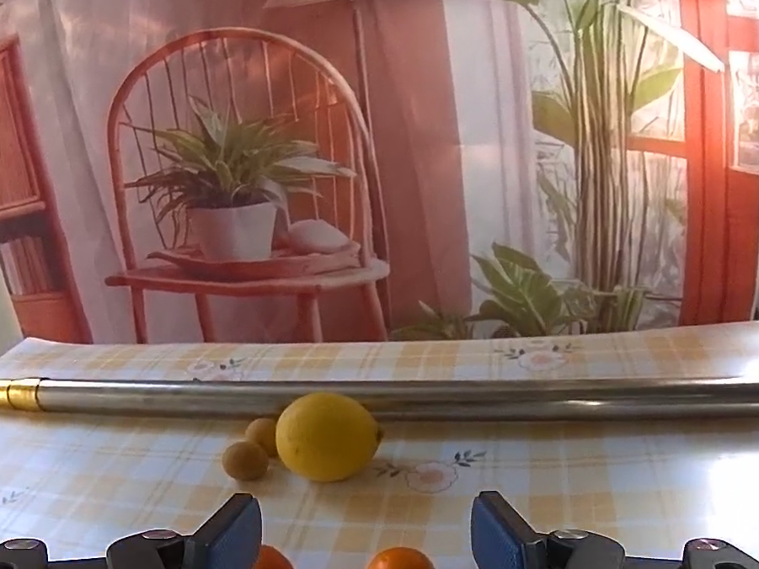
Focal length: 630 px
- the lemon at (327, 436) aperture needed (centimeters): 6
